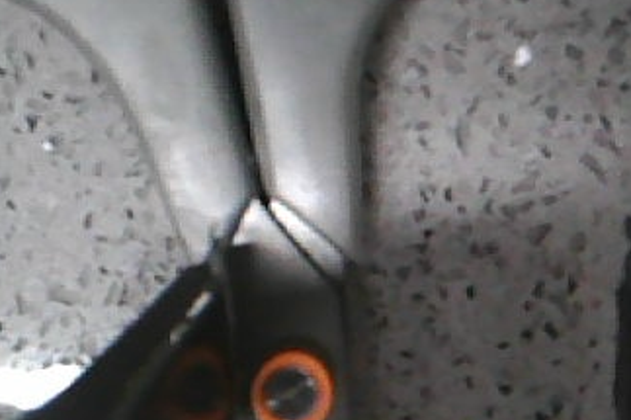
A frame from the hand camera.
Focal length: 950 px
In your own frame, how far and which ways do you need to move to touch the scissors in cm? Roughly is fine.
left by 3 cm, up by 2 cm, forward by 3 cm
